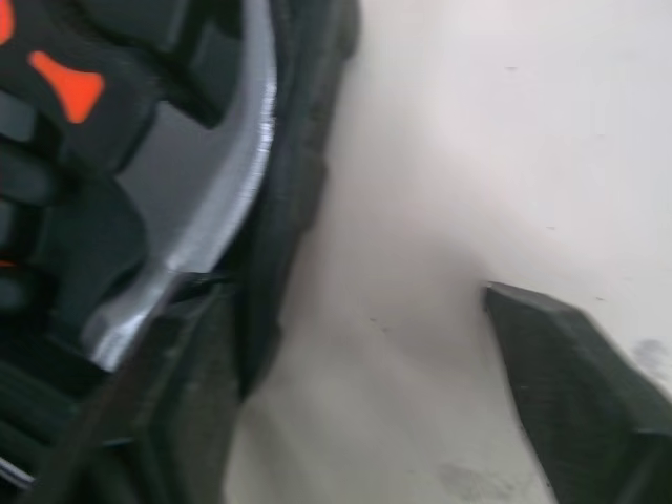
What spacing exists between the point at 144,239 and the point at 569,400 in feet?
0.346

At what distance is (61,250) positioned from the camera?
12.8 cm

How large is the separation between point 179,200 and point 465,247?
0.237 ft

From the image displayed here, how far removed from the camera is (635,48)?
9.8 cm

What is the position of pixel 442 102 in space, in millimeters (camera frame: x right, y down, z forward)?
(28, -39, 109)

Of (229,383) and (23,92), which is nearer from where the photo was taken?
(229,383)

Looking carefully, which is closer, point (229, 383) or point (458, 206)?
point (229, 383)

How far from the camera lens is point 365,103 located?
0.374 ft

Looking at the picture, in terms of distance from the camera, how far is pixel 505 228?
0.340 feet

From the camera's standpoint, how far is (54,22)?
10.1cm

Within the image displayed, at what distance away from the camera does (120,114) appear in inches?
3.92

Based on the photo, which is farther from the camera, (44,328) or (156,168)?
(44,328)

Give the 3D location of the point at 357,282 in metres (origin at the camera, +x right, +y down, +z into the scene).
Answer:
(0.006, 0.009, 0.114)

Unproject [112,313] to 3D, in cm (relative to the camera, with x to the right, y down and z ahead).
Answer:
(-5.5, 1.6, 10.1)

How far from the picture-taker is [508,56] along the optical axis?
4.14 inches

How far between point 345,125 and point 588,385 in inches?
3.31

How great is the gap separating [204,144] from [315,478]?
9.6cm

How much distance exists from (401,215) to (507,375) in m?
0.047

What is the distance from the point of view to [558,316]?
73 mm

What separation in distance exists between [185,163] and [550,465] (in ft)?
0.322

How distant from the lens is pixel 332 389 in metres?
0.117
